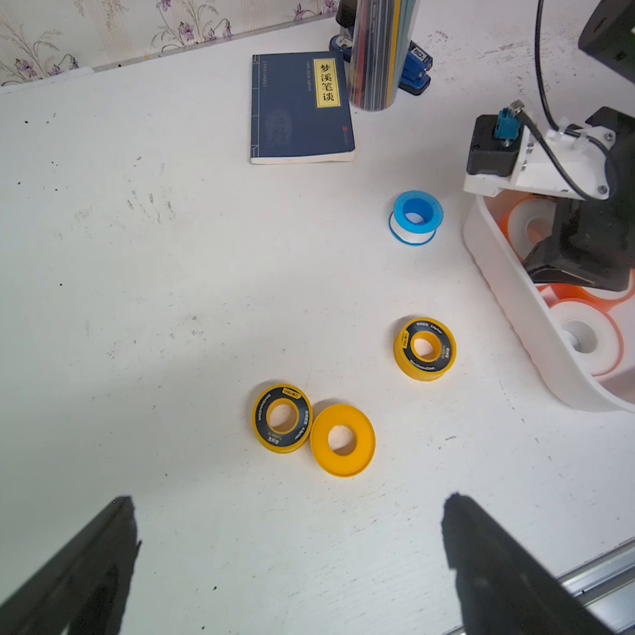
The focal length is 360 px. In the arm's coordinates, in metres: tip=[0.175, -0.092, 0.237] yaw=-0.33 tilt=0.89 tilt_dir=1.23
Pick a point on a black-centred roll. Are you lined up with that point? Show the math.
Black-centred roll: pixel (282, 418)
Where the gripper would land if lowered straight down: (297, 492)
Error right in the picture ≈ -0.014 m
Error up in the picture ≈ 0.056 m
Picture right, in the arm's axes = (cos(yaw), sin(yaw)) = (cos(-0.33), sin(-0.33)) = (0.946, -0.324)
Picture up, in the arm's axes = (-sin(yaw), cos(yaw)) = (0.324, 0.946)
Move = error right × picture right + error up × picture up = -0.014 × (0.946, -0.324) + 0.056 × (0.324, 0.946) = (0.005, 0.058) m
Goal = tip + move = (0.175, -0.092) + (0.005, 0.058) = (0.180, -0.034) m
Length of the move = √(0.005² + 0.058²) = 0.058 m
Lined up (within 0.02 m)? 0.058 ≥ 0.02, so no
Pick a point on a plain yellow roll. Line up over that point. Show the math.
Plain yellow roll: pixel (342, 440)
Where the gripper would land if lowered straight down: (297, 492)
Error right in the picture ≈ 0.040 m
Error up in the picture ≈ 0.039 m
Picture right, in the arm's axes = (cos(yaw), sin(yaw)) = (cos(-0.33), sin(-0.33)) = (0.946, -0.324)
Picture up, in the arm's axes = (-sin(yaw), cos(yaw)) = (0.324, 0.946)
Move = error right × picture right + error up × picture up = 0.040 × (0.946, -0.324) + 0.039 × (0.324, 0.946) = (0.050, 0.024) m
Goal = tip + move = (0.175, -0.092) + (0.050, 0.024) = (0.225, -0.068) m
Length of the move = √(0.050² + 0.024²) = 0.055 m
Lined up to begin with (within 0.02 m)? 0.055 ≥ 0.02, so no
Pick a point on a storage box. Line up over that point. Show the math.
Storage box: pixel (514, 308)
Where the gripper would land if lowered straight down: (297, 492)
Error right in the picture ≈ 0.207 m
Error up in the picture ≈ 0.150 m
Picture right, in the arm's axes = (cos(yaw), sin(yaw)) = (cos(-0.33), sin(-0.33)) = (0.946, -0.324)
Picture up, in the arm's axes = (-sin(yaw), cos(yaw)) = (0.324, 0.946)
Move = error right × picture right + error up × picture up = 0.207 × (0.946, -0.324) + 0.150 × (0.324, 0.946) = (0.244, 0.075) m
Goal = tip + move = (0.175, -0.092) + (0.244, 0.075) = (0.419, -0.017) m
Length of the move = √(0.244² + 0.075²) = 0.255 m
Lined up to begin with (within 0.02 m)? 0.255 ≥ 0.02, so no
